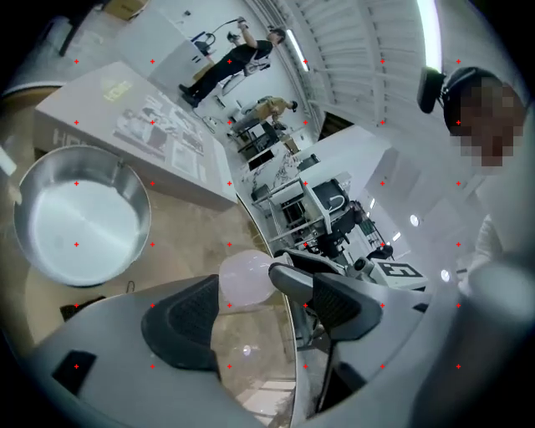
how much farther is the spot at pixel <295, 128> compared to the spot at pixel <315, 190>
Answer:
8.2 feet
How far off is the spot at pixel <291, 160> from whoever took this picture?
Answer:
5.8 feet
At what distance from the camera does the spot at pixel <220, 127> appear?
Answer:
7.1 feet
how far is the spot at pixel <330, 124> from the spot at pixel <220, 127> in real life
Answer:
10.6 feet
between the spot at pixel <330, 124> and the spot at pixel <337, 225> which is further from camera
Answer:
The spot at pixel <330, 124>
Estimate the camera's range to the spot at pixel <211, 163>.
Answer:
0.7 feet
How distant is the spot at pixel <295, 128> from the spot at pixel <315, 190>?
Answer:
12.9 feet
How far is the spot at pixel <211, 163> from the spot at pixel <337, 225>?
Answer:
6.4 feet
